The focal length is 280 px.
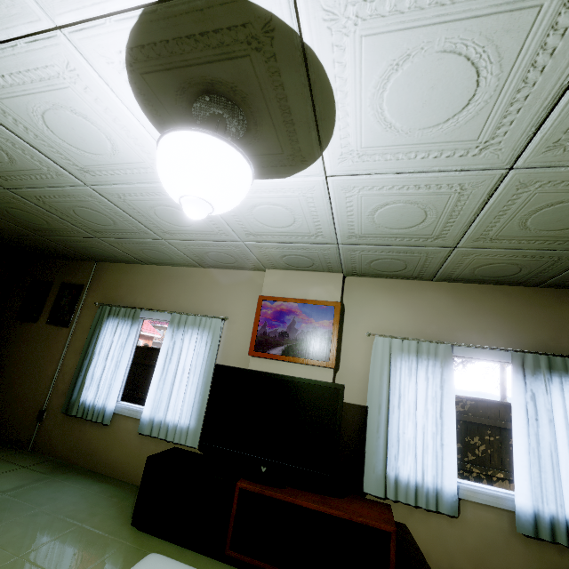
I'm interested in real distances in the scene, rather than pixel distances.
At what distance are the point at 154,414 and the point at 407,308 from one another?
336cm

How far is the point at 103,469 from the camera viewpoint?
3578 mm

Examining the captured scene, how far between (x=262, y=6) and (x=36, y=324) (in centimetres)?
560

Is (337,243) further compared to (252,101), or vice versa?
(337,243)

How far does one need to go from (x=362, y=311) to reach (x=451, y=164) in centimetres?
206

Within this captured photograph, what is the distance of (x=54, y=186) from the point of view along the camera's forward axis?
2.47 m

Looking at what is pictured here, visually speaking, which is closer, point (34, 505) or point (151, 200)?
point (151, 200)

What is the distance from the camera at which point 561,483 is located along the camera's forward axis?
96.4 inches

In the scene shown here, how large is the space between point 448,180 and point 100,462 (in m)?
4.80

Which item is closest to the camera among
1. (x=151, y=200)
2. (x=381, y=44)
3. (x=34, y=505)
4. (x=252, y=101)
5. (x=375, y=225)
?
(x=381, y=44)

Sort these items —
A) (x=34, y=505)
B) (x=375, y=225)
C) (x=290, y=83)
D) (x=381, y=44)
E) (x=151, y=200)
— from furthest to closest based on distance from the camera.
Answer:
(x=34, y=505) > (x=151, y=200) > (x=375, y=225) > (x=290, y=83) > (x=381, y=44)

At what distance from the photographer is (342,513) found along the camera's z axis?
220cm

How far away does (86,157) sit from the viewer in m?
2.01

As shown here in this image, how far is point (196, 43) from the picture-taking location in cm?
116

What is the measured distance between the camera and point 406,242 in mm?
2488

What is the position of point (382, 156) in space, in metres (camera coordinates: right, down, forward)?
(0.55, -0.71, 1.59)

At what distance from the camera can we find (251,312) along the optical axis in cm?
373

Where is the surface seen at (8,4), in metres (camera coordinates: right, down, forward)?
(-1.09, -1.11, 1.13)

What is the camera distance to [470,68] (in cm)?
109

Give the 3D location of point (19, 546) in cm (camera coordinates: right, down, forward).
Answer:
(-204, 201, 218)

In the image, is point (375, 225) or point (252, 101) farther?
point (375, 225)

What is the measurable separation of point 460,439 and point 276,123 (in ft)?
26.3

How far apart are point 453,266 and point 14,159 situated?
3.86 meters
